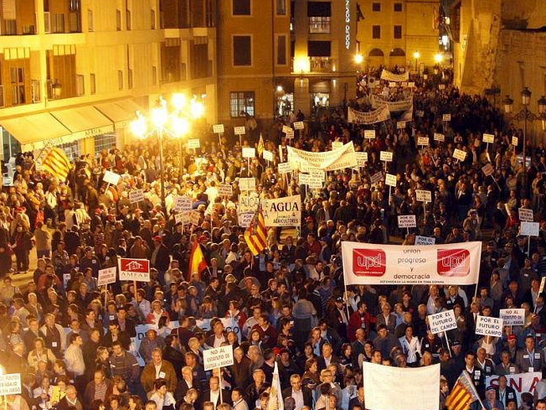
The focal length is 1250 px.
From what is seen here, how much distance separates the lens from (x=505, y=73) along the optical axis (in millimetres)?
64582

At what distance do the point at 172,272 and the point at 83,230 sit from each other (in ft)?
18.4

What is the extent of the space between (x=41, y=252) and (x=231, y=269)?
5464 mm

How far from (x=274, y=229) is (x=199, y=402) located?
12359 millimetres

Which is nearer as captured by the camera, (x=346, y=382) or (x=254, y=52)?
(x=346, y=382)

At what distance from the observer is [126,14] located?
5006 centimetres

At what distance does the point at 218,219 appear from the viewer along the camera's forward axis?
27.0m

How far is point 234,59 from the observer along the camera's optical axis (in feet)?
203

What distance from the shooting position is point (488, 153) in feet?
127

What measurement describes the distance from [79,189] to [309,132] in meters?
20.6

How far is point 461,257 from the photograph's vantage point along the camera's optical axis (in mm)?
17830

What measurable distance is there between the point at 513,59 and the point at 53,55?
27.3m

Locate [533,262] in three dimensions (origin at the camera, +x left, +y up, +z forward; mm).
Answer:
(-4664, -1025, 21984)

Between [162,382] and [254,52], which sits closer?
[162,382]

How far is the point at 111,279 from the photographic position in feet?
67.6

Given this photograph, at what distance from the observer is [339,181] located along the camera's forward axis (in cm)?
3141

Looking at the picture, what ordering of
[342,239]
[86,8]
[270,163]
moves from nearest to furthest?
[342,239]
[270,163]
[86,8]

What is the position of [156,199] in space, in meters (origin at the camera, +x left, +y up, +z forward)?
(2.91, 0.11, 31.87)

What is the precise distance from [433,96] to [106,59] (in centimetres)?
2700

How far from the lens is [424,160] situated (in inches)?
1422

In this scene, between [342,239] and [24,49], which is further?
[24,49]

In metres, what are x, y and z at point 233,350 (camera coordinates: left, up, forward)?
(0.52, -1.91, 16.52)

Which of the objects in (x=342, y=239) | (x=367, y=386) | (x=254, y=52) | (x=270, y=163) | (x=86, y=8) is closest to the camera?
(x=367, y=386)
